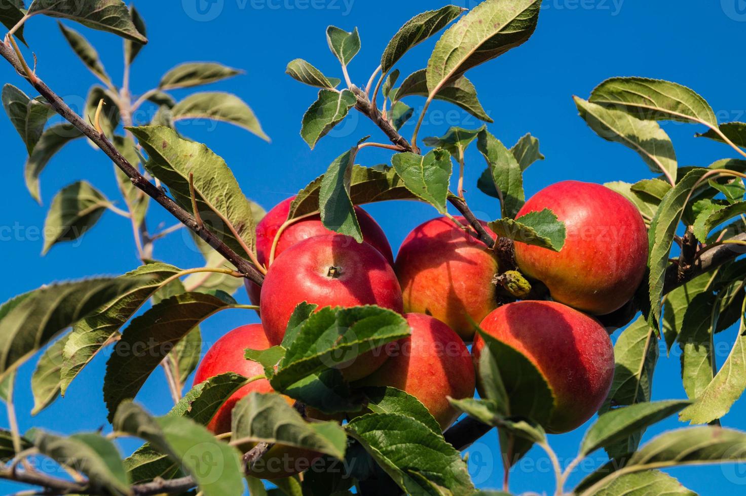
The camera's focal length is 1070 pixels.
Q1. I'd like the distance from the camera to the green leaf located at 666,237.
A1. about 0.557 metres

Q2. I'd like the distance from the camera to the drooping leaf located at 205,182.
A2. about 0.585 metres

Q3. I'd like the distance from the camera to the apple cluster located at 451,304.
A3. about 0.576 metres

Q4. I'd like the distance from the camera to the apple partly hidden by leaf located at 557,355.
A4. about 0.533 metres

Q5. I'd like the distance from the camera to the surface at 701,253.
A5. about 0.593 metres

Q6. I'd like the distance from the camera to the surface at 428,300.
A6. about 0.581 metres

